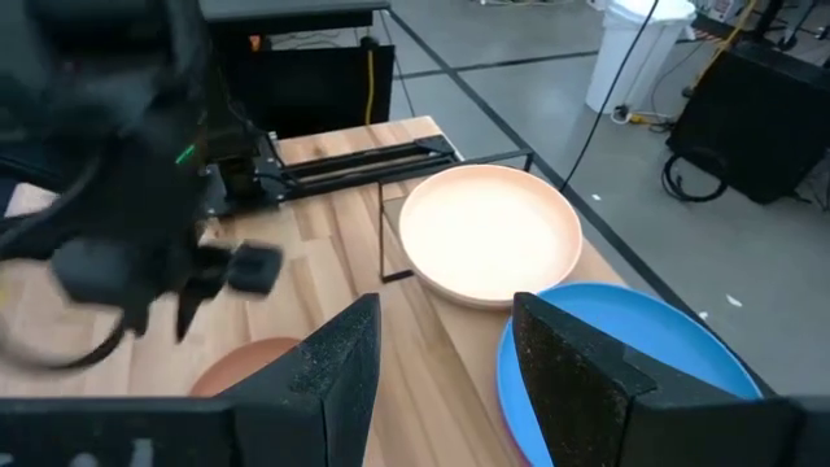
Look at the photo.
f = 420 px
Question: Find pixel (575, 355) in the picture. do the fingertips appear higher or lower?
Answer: higher

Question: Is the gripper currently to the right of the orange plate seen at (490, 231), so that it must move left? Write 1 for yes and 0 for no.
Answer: 0

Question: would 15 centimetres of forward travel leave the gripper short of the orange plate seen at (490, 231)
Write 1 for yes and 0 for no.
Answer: 1

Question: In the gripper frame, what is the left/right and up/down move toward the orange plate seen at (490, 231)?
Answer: 8.0 centimetres to the right, then 11.0 centimetres down

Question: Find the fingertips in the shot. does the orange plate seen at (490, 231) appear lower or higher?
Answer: higher

